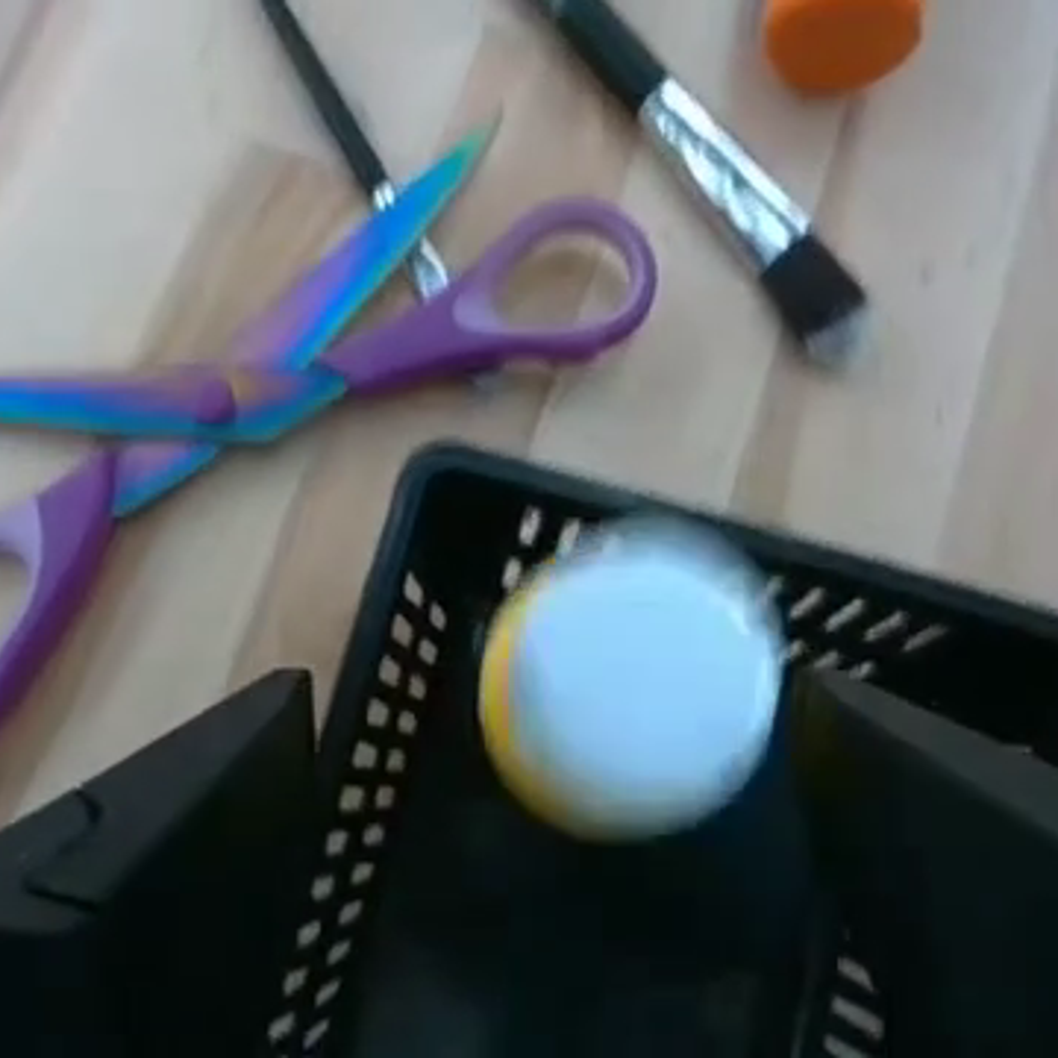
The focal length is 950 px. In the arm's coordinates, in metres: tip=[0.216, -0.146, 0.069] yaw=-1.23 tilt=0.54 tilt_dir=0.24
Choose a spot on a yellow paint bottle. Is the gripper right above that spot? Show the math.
Yellow paint bottle: at (630, 677)
Where the gripper would land: (557, 703)
Error right in the image: about 0.004 m
Error up in the image: about 0.002 m
Image right, in the arm's axes = (cos(yaw), sin(yaw)) = (cos(-1.23), sin(-1.23)) = (0.334, -0.942)
Image up, in the arm's axes = (-sin(yaw), cos(yaw)) = (0.942, 0.334)
Move = error right * image right + error up * image up = 0.004 * (0.334, -0.942) + 0.002 * (0.942, 0.334) = (0.003, -0.003) m
New position = tip + move = (0.216, -0.146) + (0.003, -0.003) = (0.219, -0.149) m
Distance to move = sqrt(0.003^2 + (-0.003)^2) = 0.004 m
Lined up (within 0.02 m)? 0.004 < 0.02, so yes
